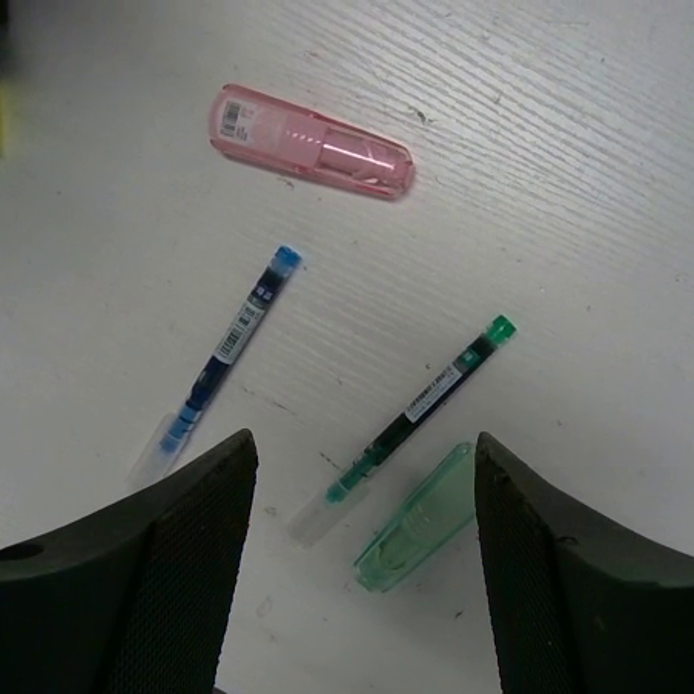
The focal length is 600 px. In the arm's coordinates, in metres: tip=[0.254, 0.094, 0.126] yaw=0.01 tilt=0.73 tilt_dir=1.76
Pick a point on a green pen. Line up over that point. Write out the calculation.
Green pen: pixel (421, 407)
Where the gripper would land: (418, 371)
Gap right in the image ≈ 0.003 m
Gap up in the image ≈ -0.014 m
Image right, in the arm's axes = (cos(yaw), sin(yaw)) = (cos(0.01), sin(0.01)) = (1.000, 0.010)
Image up, in the arm's axes = (-sin(yaw), cos(yaw)) = (-0.010, 1.000)
Move = gap right * image right + gap up * image up = 0.003 * (1.000, 0.010) + (-0.014) * (-0.010, 1.000) = (0.003, -0.014) m
New position = tip + move = (0.254, 0.094) + (0.003, -0.014) = (0.257, 0.080) m
Distance to move = sqrt(0.003^2 + (-0.014)^2) = 0.014 m
Lined up before the move (within 0.02 m)? 0.014 < 0.02, so yes
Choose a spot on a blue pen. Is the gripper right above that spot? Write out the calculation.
Blue pen: pixel (229, 360)
Where the gripper would land: (418, 371)
Gap right in the image ≈ -0.084 m
Gap up in the image ≈ 0.004 m
Image right, in the arm's axes = (cos(yaw), sin(yaw)) = (cos(0.01), sin(0.01)) = (1.000, 0.010)
Image up, in the arm's axes = (-sin(yaw), cos(yaw)) = (-0.010, 1.000)
Move = gap right * image right + gap up * image up = -0.084 * (1.000, 0.010) + 0.004 * (-0.010, 1.000) = (-0.084, 0.003) m
New position = tip + move = (0.254, 0.094) + (-0.084, 0.003) = (0.170, 0.097) m
Distance to move = sqrt((-0.084)^2 + 0.003^2) = 0.084 m
Lined up (within 0.02 m)? 0.084 >= 0.02, so no
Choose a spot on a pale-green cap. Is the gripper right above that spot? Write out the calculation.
Pale-green cap: pixel (416, 536)
Where the gripper would land: (418, 371)
Gap right in the image ≈ 0.001 m
Gap up in the image ≈ -0.073 m
Image right, in the arm's axes = (cos(yaw), sin(yaw)) = (cos(0.01), sin(0.01)) = (1.000, 0.010)
Image up, in the arm's axes = (-sin(yaw), cos(yaw)) = (-0.010, 1.000)
Move = gap right * image right + gap up * image up = 0.001 * (1.000, 0.010) + (-0.073) * (-0.010, 1.000) = (0.002, -0.073) m
New position = tip + move = (0.254, 0.094) + (0.002, -0.073) = (0.256, 0.021) m
Distance to move = sqrt(0.002^2 + (-0.073)^2) = 0.073 m
Lined up (within 0.02 m)? 0.073 >= 0.02, so no
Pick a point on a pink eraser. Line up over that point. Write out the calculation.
Pink eraser: pixel (310, 142)
Where the gripper would land: (418, 371)
Gap right in the image ≈ -0.042 m
Gap up in the image ≈ 0.093 m
Image right, in the arm's axes = (cos(yaw), sin(yaw)) = (cos(0.01), sin(0.01)) = (1.000, 0.010)
Image up, in the arm's axes = (-sin(yaw), cos(yaw)) = (-0.010, 1.000)
Move = gap right * image right + gap up * image up = -0.042 * (1.000, 0.010) + 0.093 * (-0.010, 1.000) = (-0.043, 0.093) m
New position = tip + move = (0.254, 0.094) + (-0.043, 0.093) = (0.211, 0.187) m
Distance to move = sqrt((-0.043)^2 + 0.093^2) = 0.102 m
Lined up before the move (within 0.02 m)? 0.102 >= 0.02, so no
